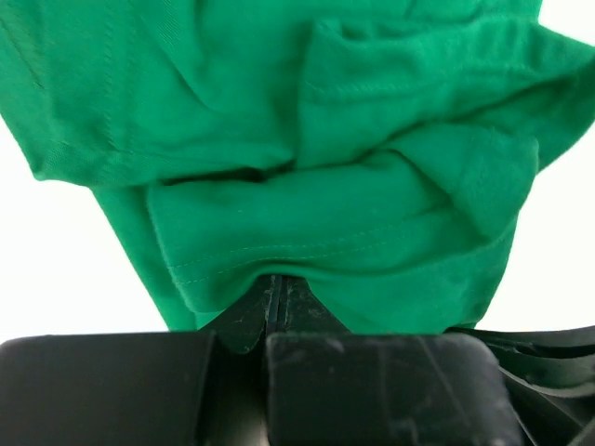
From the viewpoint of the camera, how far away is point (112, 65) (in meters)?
0.100

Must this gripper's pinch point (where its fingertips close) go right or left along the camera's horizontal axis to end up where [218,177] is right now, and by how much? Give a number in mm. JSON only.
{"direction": "left", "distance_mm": 22}

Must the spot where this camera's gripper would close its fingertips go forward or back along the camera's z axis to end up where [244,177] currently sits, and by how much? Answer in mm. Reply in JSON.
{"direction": "back", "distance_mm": 24}

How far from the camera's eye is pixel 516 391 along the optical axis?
16.0cm

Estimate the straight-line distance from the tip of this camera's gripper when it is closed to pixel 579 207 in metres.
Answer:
0.188

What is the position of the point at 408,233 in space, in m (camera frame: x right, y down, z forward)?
(0.040, 0.002, 0.133)

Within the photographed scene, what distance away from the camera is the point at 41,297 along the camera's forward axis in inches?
5.60

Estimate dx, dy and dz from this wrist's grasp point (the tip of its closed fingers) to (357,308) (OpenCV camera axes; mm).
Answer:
(30, 17, 1)

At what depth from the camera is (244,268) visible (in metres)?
0.129

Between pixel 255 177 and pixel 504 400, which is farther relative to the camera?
pixel 255 177

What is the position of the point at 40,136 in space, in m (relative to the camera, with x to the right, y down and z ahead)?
(-0.077, -0.027, 0.106)

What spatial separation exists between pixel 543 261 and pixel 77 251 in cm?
26.2

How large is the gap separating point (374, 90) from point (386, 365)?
9.2 centimetres

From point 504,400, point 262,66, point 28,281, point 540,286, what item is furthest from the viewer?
point 540,286

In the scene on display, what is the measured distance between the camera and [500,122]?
0.125 metres

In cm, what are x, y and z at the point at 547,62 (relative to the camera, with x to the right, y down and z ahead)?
(8.0, -5.4, 11.7)

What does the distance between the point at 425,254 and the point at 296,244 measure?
2.07 inches

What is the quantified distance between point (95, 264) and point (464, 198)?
0.140 m

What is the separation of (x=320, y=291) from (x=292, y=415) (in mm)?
109

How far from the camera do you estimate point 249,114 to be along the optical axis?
0.114 m

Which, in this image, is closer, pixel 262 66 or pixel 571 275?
pixel 262 66

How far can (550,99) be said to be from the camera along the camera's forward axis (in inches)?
4.86

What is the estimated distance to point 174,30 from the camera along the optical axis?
98 mm

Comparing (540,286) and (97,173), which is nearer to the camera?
(97,173)

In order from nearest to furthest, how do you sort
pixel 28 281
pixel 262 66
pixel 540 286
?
pixel 262 66 < pixel 28 281 < pixel 540 286

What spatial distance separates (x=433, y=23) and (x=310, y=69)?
0.039 m

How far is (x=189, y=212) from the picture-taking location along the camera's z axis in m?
0.119
